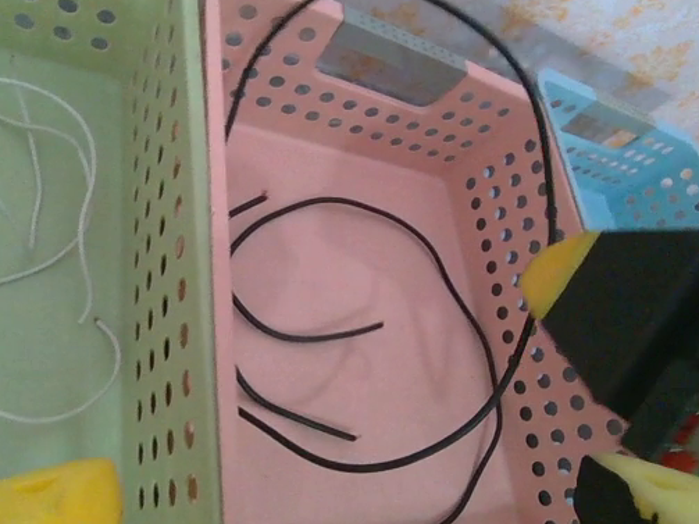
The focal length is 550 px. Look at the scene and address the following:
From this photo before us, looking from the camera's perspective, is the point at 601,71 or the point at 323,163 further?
the point at 601,71

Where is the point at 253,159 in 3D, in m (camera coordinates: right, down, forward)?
(-0.051, -0.055, 0.292)

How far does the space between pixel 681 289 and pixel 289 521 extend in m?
0.173

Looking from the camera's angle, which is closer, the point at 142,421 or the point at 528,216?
the point at 142,421

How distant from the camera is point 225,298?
0.529 ft

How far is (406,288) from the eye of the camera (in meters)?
0.318

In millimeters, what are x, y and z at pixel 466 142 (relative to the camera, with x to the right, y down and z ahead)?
(73, -74, 345)

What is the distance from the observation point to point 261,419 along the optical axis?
0.778 feet

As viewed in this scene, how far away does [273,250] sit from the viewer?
276mm

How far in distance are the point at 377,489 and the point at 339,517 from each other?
0.081ft

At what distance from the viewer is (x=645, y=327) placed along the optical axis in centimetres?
15.1

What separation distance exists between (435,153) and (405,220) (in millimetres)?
49

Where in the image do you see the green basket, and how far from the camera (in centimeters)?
(166,224), 19.0 centimeters

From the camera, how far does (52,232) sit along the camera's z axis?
0.220 metres

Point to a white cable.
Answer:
(40, 267)

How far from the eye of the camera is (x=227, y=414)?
0.147 m

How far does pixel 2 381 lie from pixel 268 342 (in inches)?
4.24

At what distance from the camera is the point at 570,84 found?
356 millimetres

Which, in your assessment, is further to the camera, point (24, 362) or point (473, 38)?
point (473, 38)
